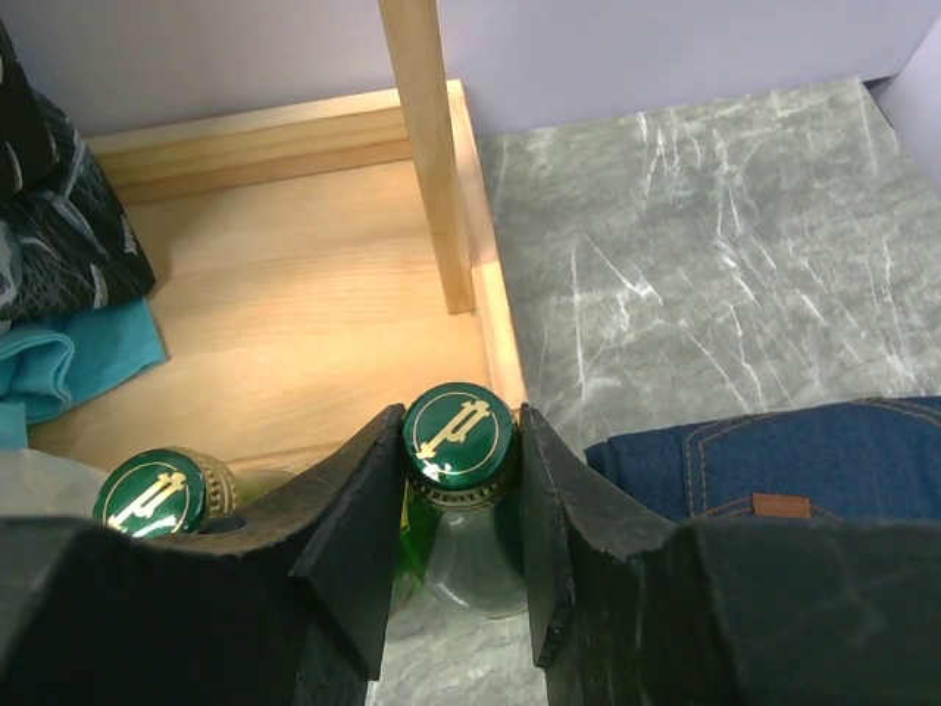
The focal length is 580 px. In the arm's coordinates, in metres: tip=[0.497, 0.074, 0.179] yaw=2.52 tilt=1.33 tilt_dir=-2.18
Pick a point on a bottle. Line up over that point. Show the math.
Bottle: pixel (462, 547)
Going straight down, the gripper lands at: (461, 421)
Offset right in the picture ≈ -0.002 m
Offset up in the picture ≈ -0.028 m
Picture right, in the arm's axes = (cos(yaw), sin(yaw)) = (cos(2.52), sin(2.52)) = (-0.813, 0.582)
Picture up, in the arm's axes = (-sin(yaw), cos(yaw)) = (-0.582, -0.813)
Move = offset right · picture right + offset up · picture up = -0.002 · (-0.813, 0.582) + (-0.028) · (-0.582, -0.813) = (0.018, 0.022) m
Target = tip + move = (0.497, 0.074) + (0.018, 0.022) = (0.515, 0.096) m
Length of the move = √(0.018² + 0.022²) = 0.028 m
Lined up already (within 0.02 m)? 0.028 ≥ 0.02, so no
